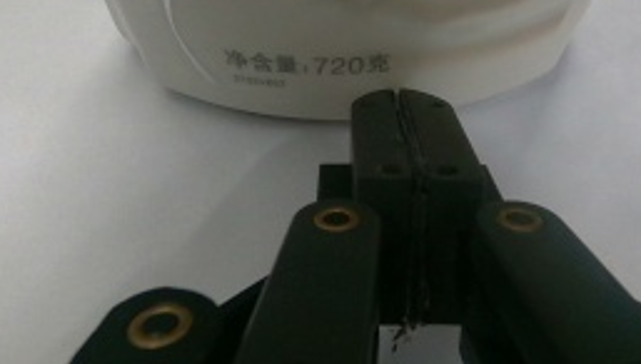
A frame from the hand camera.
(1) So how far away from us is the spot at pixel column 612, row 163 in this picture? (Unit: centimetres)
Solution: approx. 11.3 centimetres
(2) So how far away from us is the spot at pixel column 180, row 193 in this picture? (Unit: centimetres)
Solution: approx. 11.5 centimetres
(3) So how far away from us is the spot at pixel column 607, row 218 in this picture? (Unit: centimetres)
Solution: approx. 10.9 centimetres
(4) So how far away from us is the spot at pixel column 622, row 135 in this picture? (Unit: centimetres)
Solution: approx. 11.5 centimetres
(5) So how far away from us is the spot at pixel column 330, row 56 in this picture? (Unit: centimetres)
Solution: approx. 9.7 centimetres
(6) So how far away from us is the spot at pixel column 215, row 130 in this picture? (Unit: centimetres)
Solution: approx. 12.0 centimetres
